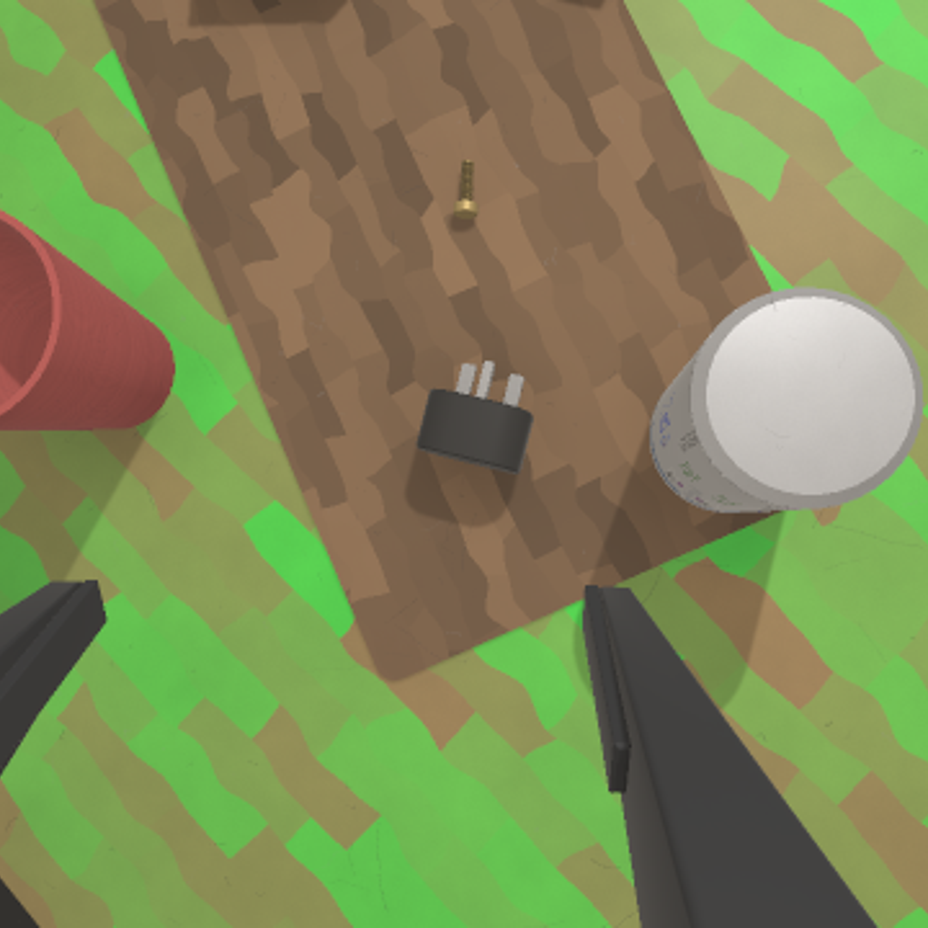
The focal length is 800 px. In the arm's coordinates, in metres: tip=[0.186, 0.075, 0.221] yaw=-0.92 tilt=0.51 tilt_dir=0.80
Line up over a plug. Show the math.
Plug: at (478, 424)
Spot straight below the gripper: (494, 545)
Offset right in the picture ≈ -0.003 m
Offset up in the picture ≈ 0.051 m
Picture right, in the arm's axes = (cos(yaw), sin(yaw)) = (cos(-0.92), sin(-0.92)) = (0.606, -0.796)
Picture up, in the arm's axes = (-sin(yaw), cos(yaw)) = (0.796, 0.606)
Move = offset right × picture right + offset up × picture up = -0.003 × (0.606, -0.796) + 0.051 × (0.796, 0.606) = (0.039, 0.033) m
New position = tip + move = (0.186, 0.075) + (0.039, 0.033) = (0.225, 0.108) m
Length of the move = √(0.039² + 0.033²) = 0.051 m
Lined up already (within 0.02 m)? 0.051 ≥ 0.02, so no
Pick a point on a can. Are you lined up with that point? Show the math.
Can: at (790, 406)
Spot straight below the gripper: (494, 545)
Offset right in the picture ≈ 0.097 m
Offset up in the picture ≈ 0.045 m
Picture right, in the arm's axes = (cos(yaw), sin(yaw)) = (cos(-0.92), sin(-0.92)) = (0.606, -0.796)
Picture up, in the arm's axes = (-sin(yaw), cos(yaw)) = (0.796, 0.606)
Move = offset right × picture right + offset up × picture up = 0.097 × (0.606, -0.796) + 0.045 × (0.796, 0.606) = (0.095, -0.050) m
New position = tip + move = (0.186, 0.075) + (0.095, -0.050) = (0.281, 0.025) m
Length of the move = √(0.095² + (-0.050)²) = 0.107 m
Lined up (within 0.02 m)? 0.107 ≥ 0.02, so no
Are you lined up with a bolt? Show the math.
Bolt: at (465, 199)
Spot straight below the gripper: (494, 545)
Offset right in the picture ≈ -0.013 m
Offset up in the picture ≈ 0.158 m
Picture right, in the arm's axes = (cos(yaw), sin(yaw)) = (cos(-0.92), sin(-0.92)) = (0.606, -0.796)
Picture up, in the arm's axes = (-sin(yaw), cos(yaw)) = (0.796, 0.606)
Move = offset right × picture right + offset up × picture up = -0.013 × (0.606, -0.796) + 0.158 × (0.796, 0.606) = (0.118, 0.106) m
New position = tip + move = (0.186, 0.075) + (0.118, 0.106) = (0.304, 0.181) m
Length of the move = √(0.118² + 0.106²) = 0.159 m
Lined up (within 0.02 m)? 0.159 ≥ 0.02, so no
